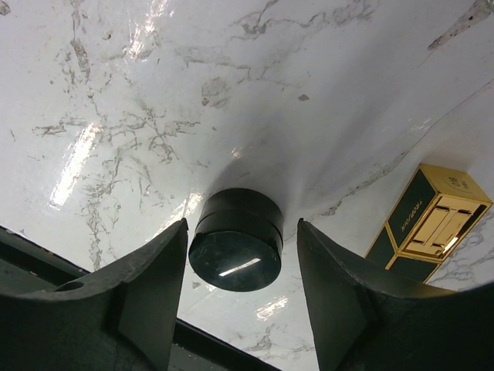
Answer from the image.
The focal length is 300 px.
**Question:** Suppose you stand behind the camera facing the same way. Which shoulder, left or right, is the gold-and-black lipstick closer to?
A. right B. left
**Answer:** A

**Question:** The gold-and-black lipstick sits toward which compass direction, east or west, if this photo was taken with the camera level and looking north?
A. west B. east
**Answer:** B

